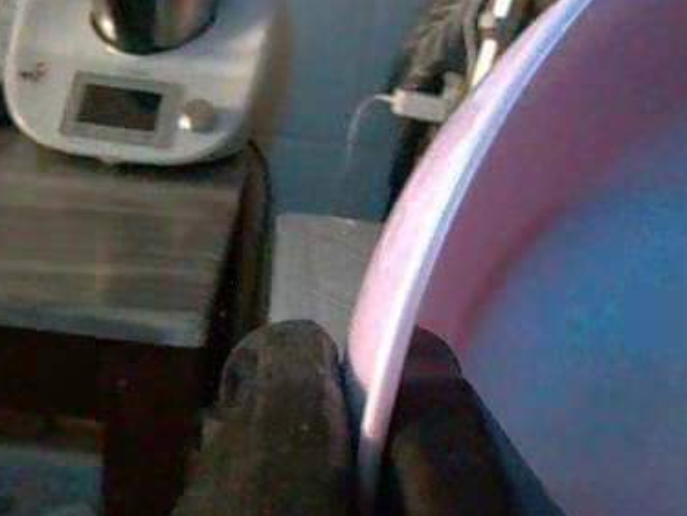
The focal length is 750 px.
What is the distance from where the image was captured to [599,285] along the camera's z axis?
12.6cm

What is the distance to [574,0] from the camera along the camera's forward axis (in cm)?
7.3

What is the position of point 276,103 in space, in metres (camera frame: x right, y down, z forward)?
(-0.098, -0.218, 1.072)

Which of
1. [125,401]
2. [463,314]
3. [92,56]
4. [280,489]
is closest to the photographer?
[280,489]

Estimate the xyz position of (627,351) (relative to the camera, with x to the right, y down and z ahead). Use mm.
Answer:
(47, 16, 129)

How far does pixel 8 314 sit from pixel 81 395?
0.07m

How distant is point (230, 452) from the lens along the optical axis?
0.212 ft

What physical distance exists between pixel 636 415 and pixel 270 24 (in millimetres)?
813

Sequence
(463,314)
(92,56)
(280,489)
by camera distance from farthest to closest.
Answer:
(92,56)
(463,314)
(280,489)

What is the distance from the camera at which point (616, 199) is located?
125 millimetres

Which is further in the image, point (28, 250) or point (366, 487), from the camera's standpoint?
point (28, 250)

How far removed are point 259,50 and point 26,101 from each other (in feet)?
0.88

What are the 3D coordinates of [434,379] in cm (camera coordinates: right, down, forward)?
(0.9, 1.2, 7.5)

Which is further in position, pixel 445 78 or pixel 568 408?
pixel 445 78

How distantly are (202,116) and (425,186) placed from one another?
0.76 meters

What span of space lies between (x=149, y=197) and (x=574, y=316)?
2.103 ft

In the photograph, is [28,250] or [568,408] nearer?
[568,408]

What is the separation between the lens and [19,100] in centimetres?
80.8

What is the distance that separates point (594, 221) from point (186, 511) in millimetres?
87

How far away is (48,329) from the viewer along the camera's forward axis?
44.6 centimetres

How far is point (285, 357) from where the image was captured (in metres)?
0.08

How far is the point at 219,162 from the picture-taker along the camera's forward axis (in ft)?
2.98

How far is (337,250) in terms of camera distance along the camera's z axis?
667mm
